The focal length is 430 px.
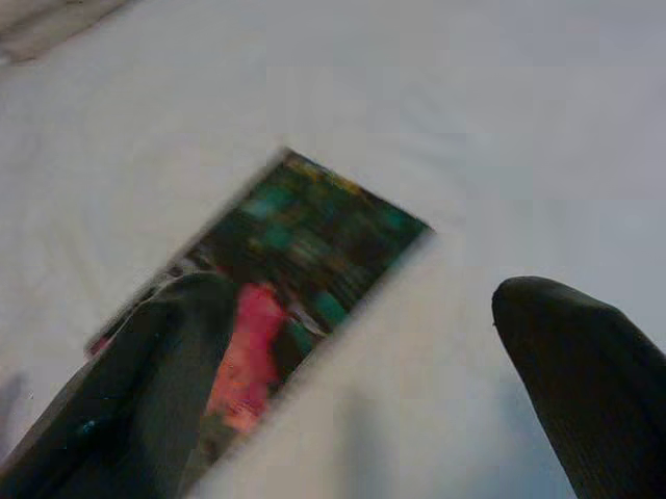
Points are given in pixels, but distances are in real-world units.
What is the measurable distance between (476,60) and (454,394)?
0.261 meters

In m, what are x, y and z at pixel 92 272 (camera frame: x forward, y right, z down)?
(0.360, -0.207, 0.019)

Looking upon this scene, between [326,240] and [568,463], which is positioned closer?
[568,463]

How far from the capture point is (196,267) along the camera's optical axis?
1.003 feet

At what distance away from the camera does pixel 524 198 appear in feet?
0.813

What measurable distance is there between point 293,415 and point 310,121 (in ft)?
0.803

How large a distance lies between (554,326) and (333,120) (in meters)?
0.306

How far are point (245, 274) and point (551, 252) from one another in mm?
182

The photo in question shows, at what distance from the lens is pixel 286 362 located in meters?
0.234

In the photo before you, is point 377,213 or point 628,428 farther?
point 377,213

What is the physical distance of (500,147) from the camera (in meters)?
0.276

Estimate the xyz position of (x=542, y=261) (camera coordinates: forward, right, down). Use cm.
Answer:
(22.2, 10.7, 0.6)

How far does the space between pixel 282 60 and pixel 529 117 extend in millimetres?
274

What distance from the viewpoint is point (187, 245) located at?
0.327m

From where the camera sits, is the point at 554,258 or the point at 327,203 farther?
the point at 327,203

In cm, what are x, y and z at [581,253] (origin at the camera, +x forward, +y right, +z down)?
(21.8, 12.4, 0.1)

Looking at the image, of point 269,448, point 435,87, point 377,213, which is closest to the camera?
point 269,448

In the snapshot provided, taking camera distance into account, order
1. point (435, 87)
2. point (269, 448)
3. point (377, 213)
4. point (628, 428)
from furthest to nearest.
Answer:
point (435, 87), point (377, 213), point (269, 448), point (628, 428)

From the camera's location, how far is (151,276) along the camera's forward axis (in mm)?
326

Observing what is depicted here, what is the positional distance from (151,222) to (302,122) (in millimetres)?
157

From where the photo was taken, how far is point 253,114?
16.09 inches

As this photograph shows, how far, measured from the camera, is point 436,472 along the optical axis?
183 millimetres

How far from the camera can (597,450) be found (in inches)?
2.70
